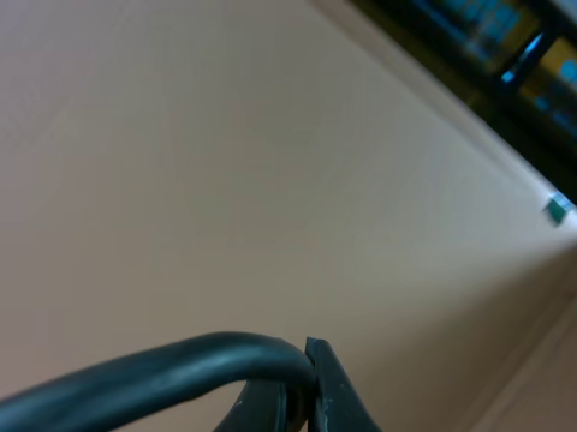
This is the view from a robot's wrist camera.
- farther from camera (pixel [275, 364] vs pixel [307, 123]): pixel [307, 123]
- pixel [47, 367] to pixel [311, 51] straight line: 59.4 centimetres
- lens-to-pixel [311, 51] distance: 53.5 centimetres
